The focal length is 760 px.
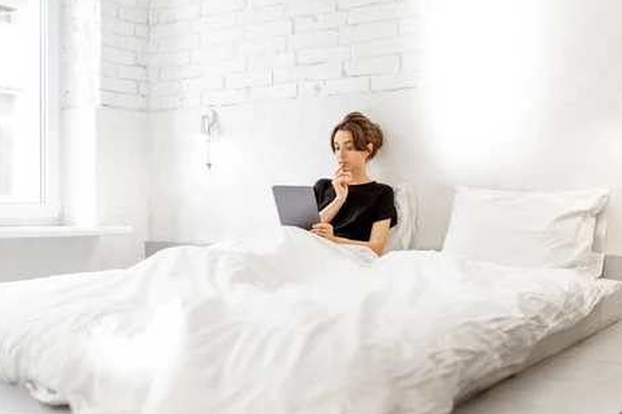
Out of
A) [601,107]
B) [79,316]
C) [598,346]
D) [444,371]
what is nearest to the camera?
[444,371]

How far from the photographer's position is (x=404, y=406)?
1.31 metres

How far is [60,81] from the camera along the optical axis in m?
4.39

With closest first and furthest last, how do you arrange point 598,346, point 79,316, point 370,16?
1. point 79,316
2. point 598,346
3. point 370,16

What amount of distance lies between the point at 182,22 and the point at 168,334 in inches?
128

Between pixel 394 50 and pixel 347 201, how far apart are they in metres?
0.78

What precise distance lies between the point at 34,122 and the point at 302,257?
2531mm

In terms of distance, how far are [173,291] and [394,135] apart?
6.48 ft

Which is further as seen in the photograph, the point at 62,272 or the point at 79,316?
the point at 62,272

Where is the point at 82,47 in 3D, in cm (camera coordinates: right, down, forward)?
(-131, -92, 432)

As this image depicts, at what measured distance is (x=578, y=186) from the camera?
317cm

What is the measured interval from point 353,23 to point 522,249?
1.46 metres

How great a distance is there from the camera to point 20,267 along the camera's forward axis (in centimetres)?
394

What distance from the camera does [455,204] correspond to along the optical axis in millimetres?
3347

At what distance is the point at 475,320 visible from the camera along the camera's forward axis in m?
1.70

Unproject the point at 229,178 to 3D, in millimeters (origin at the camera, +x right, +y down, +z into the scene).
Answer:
(-450, -156, 4187)

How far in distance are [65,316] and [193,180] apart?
8.74ft

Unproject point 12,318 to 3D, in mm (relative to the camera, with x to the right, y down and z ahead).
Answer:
(-705, 263, 1765)

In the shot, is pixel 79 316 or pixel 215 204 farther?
pixel 215 204

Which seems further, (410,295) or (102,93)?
(102,93)

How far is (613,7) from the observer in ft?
10.2

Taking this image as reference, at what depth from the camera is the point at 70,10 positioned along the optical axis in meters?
4.38

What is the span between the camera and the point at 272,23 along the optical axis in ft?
13.2
